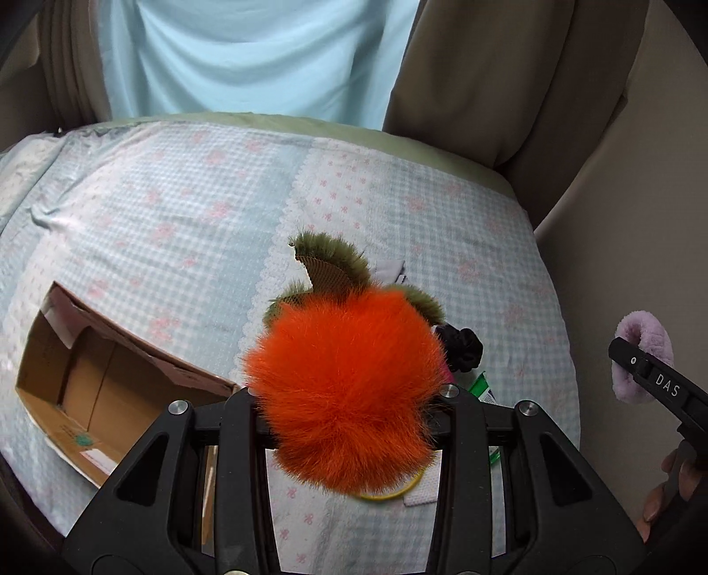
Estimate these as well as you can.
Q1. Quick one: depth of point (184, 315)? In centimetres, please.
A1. Roughly 34 cm from the viewpoint.

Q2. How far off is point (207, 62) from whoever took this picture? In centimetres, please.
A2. That's 63 cm.

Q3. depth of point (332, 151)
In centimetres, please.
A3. The camera is 59 cm from point (332, 151).

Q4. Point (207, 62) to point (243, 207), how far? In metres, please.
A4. The distance is about 0.70 m.

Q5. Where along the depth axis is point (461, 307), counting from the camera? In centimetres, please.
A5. Roughly 44 cm from the viewpoint.

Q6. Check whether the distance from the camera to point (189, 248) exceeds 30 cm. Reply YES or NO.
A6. YES.

